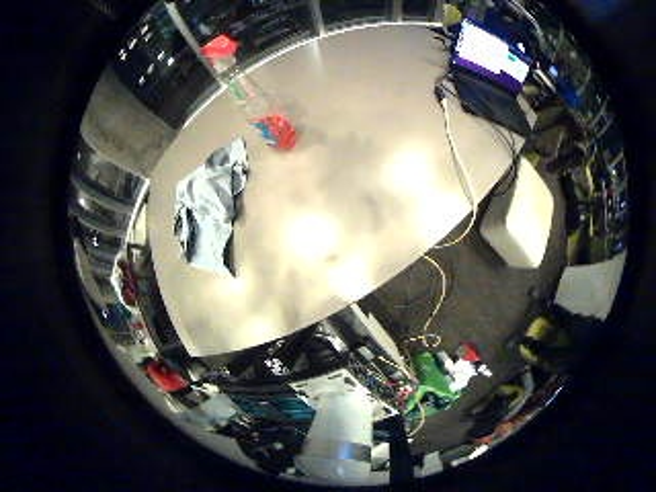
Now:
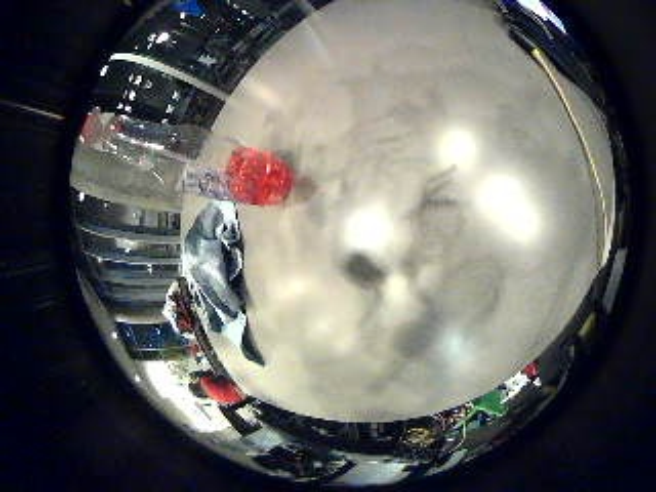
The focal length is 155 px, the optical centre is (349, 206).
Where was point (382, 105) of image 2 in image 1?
[347, 118]
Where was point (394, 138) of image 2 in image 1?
[348, 132]
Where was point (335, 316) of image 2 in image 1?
[309, 202]
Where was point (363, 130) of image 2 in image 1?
[336, 126]
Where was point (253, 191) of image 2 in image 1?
[284, 136]
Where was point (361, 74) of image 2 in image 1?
[341, 101]
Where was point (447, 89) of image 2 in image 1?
[376, 117]
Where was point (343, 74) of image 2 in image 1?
[332, 98]
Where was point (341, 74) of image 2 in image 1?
[331, 97]
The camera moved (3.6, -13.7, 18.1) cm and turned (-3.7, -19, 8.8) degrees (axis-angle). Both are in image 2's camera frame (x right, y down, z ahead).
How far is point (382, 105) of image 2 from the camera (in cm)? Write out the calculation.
In image 1: (347, 118)
Lens distortion: too large to triangulate
Depth by eye ≈ 14.5 cm
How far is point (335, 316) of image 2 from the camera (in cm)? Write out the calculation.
In image 1: (309, 202)
Lens distortion: too large to triangulate
Depth by eye ≈ 13.8 cm
